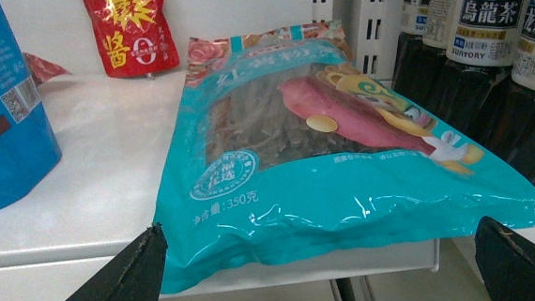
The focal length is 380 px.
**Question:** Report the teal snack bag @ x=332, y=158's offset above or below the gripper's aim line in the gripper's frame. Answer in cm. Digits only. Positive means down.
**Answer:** 3.7

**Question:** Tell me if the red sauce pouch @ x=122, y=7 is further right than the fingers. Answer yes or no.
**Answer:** no

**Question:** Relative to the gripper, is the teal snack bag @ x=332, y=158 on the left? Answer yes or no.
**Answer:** no

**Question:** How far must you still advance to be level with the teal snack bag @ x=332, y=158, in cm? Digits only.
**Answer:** 10.8

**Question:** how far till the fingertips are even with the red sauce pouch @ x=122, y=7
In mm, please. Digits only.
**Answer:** 394

